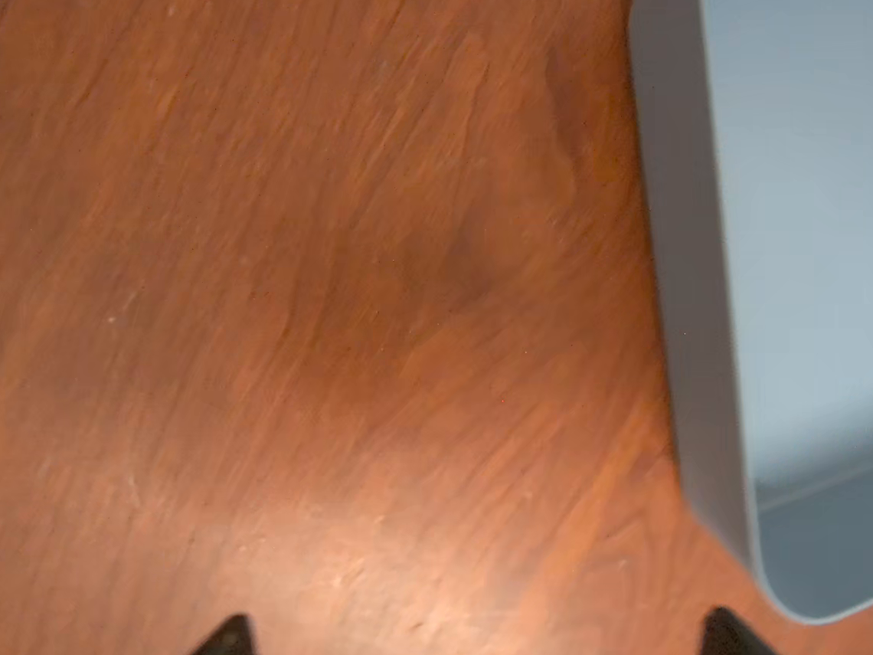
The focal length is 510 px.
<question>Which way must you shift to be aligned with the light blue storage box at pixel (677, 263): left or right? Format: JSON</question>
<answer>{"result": "right"}</answer>
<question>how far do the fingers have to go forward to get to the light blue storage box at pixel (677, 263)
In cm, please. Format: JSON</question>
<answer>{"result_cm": 7.6}</answer>
